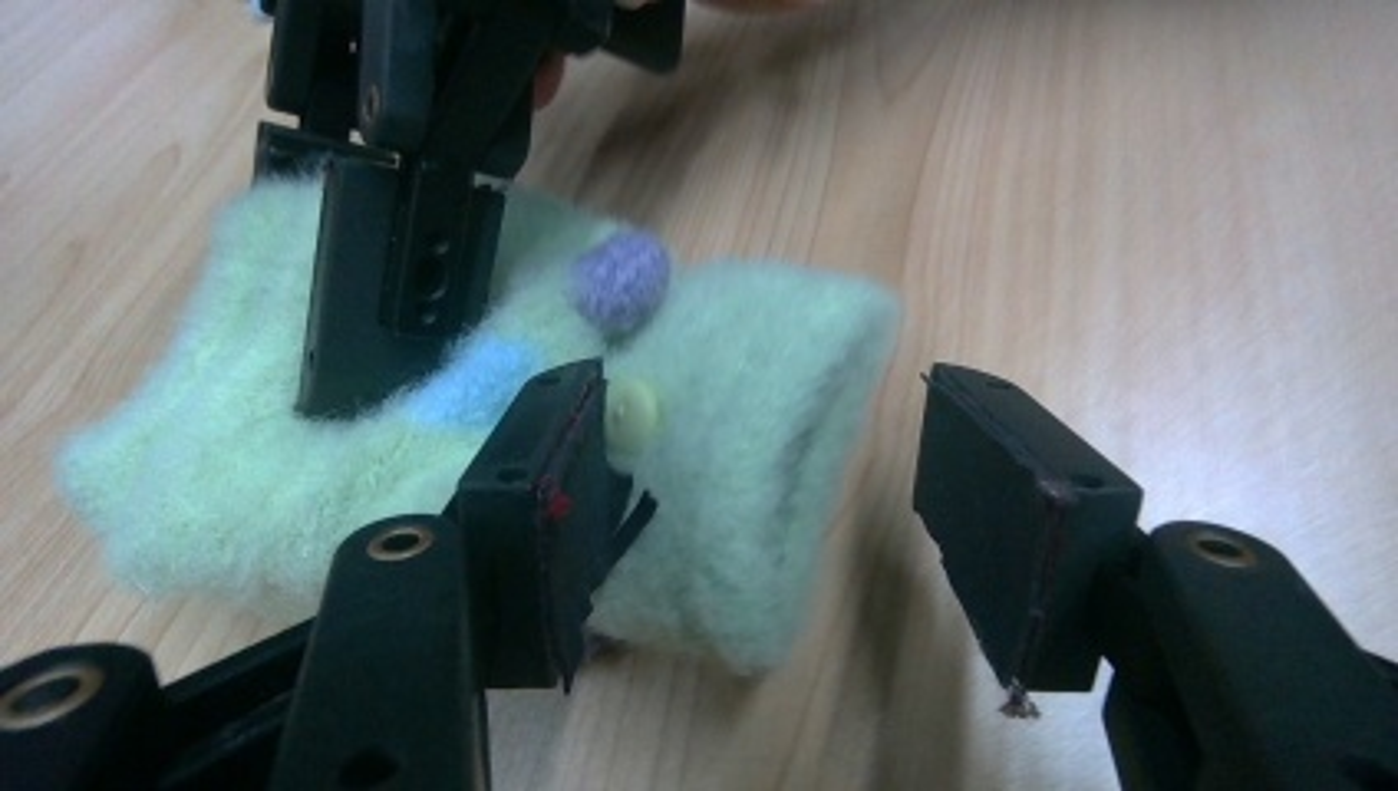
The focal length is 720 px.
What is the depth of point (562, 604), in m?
0.075
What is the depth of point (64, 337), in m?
0.185
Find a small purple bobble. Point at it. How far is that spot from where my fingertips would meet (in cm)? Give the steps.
Where the fingertips would meet: at (763, 437), depth ~ 11.2 cm
Small purple bobble: at (624, 268), depth ~ 11.7 cm
Forward = object depth - fingertip depth = 11.7 - 11.2 = 0.5 cm
Right of the fingertips ~ -2.2 cm
Down from the fingertips ~ -2.7 cm
Straight-line distance = sqrt(forward**2 + right**2 + down**2) = sqrt(0.5**2 + (-2.2)**2 + (-2.7)**2) = 3.5 cm
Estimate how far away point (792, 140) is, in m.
0.175
